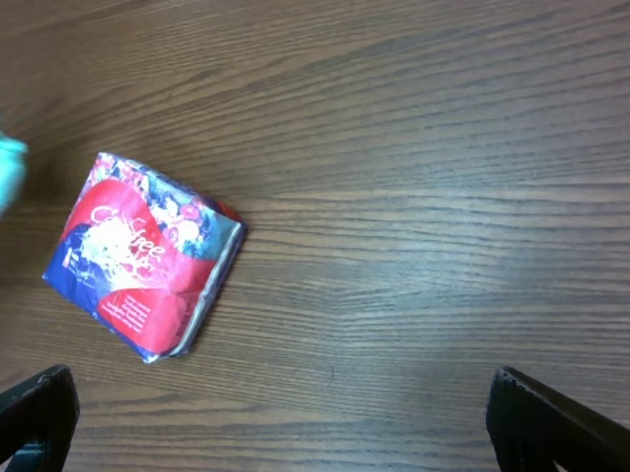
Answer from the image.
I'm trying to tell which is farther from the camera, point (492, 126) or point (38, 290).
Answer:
point (38, 290)
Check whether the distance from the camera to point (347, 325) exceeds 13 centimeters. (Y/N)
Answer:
Y
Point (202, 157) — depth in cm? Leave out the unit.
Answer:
37
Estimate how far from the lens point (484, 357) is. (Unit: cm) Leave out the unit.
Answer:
29
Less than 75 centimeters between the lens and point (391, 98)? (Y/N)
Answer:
Y
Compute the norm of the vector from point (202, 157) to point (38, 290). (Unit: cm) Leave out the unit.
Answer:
22
